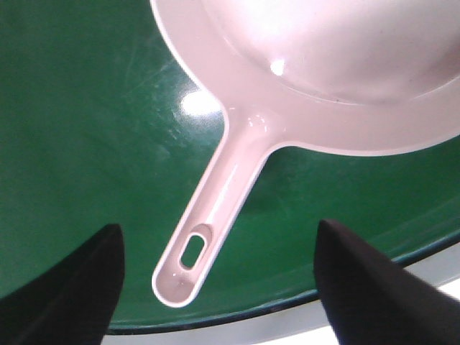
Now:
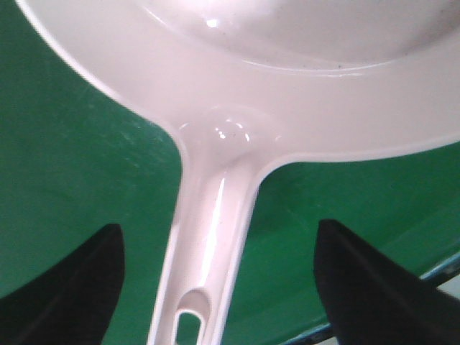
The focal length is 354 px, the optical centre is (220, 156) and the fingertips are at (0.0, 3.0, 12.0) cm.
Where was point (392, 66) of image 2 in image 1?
[369, 107]
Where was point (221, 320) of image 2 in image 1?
[216, 250]
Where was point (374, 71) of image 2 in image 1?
[357, 108]
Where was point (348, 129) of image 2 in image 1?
[331, 134]
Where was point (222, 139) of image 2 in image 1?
[250, 126]
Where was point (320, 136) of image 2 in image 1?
[313, 134]
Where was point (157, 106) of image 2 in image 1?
[217, 92]
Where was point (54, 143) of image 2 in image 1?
[118, 106]
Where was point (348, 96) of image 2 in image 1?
[336, 118]
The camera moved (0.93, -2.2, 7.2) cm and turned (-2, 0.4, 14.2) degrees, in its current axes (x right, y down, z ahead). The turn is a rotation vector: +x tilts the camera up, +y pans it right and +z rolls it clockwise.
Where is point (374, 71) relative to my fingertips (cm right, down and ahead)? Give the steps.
Same point in image 1: (357, 108)
Lens distortion: small
Corrected for the turn = (357, 108) rotated by (2, -0.4, -14.2) degrees = (338, 64)
Shift in x = 338 - 374 = -36 px
Pixels from centre = 338 - 220 = 118 px
Depth = (focal length × move right - pixels from centre × move ahead) / shift = (354 × 0.93 - 118 × 7.2) / (-36) = (329.22 - 849.6) / (-36) = -520.38 / (-36) = 14.5 cm
Right of the camera = (x - centre x) × depth / focal length = (374 - 220) × 14.5 / 354 = 6.3 cm
Down from the camera = (y - centre y) × depth / focal length = (71 - 156) × 14.5 / 354 = -3.5 cm
From the fingertips = (right, down, depth) - fingertips = (6.3, -3.5, 14.5) - (0.0, 3.0, 12.0) = (6.3, -6.5, 2.5) cm
Between the fingers? no
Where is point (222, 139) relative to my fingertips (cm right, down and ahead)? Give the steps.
Same point in image 1: (250, 126)
Lens distortion: small
Corrected for the turn = (250, 126) rotated by (2, -0.4, -14.2) degrees = (238, 107)
Shift in y = 107 - 139 = -32 px
Pixels from centre = 107 - 156 = -49 px
Depth = (focal length × move down - pixels from centre × move ahead) / shift = (354 × (-2.2) - (-49) × 7.2) / (-32) = (-778.8 - (-352.8)) / (-32) = -426 / (-32) = 13.3 cm
Right of the camera = (x - centre x) × depth / focal length = (222 - 220) × 13.3 / 354 = 0.1 cm
Down from the camera = (y - centre y) × depth / focal length = (139 - 156) × 13.3 / 354 = -0.6 cm
From the fingertips = (right, down, depth) - fingertips = (0.1, -0.6, 13.3) - (0.0, 3.0, 12.0) = (0.1, -3.6, 1.3) cm
Between the fingers? no
